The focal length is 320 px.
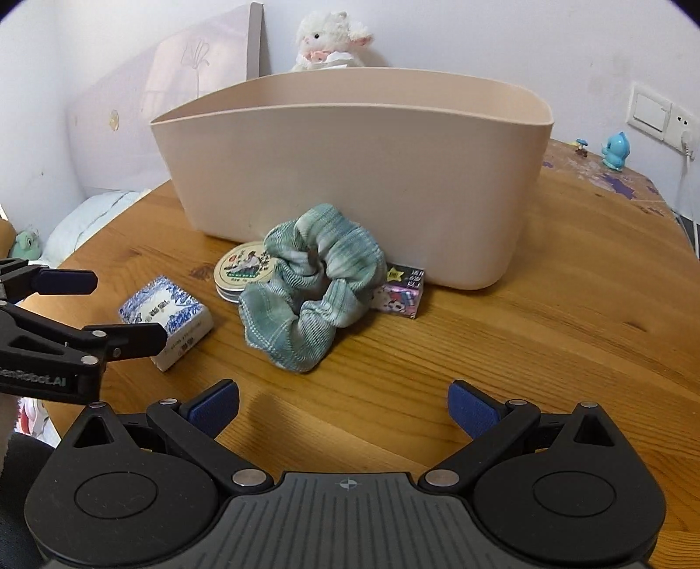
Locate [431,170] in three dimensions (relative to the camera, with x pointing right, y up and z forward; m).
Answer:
(0.041, 0.065, 0.143)

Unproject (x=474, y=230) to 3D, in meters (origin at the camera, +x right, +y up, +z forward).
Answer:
(0.068, 0.041, 0.161)

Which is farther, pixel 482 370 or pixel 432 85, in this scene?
pixel 432 85

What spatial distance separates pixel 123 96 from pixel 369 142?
1277 millimetres

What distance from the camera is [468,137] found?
0.123 m

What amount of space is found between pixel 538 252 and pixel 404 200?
0.490 ft

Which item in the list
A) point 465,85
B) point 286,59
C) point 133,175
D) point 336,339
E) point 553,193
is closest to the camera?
point 336,339

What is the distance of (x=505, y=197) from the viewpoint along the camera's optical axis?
0.143m

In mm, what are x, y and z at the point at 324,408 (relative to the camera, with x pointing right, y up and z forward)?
(-11, -51, 162)

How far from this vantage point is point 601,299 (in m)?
0.195

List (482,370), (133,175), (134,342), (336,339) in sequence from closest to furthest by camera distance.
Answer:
1. (134,342)
2. (482,370)
3. (336,339)
4. (133,175)

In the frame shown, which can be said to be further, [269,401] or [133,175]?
[133,175]

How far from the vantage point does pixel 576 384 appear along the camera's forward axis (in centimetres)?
15.3

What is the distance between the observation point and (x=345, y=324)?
0.177 meters

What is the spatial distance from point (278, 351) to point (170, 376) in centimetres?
8.0

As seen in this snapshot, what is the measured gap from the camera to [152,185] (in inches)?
39.33

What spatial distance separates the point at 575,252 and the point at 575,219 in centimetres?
7.1

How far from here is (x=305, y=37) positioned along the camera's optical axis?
45.6 cm

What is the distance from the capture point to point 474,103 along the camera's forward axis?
257mm

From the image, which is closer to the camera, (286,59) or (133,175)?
(286,59)

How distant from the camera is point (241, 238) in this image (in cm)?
24.6

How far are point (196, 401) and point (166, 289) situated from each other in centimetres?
13.2

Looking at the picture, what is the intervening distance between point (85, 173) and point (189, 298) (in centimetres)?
184.6
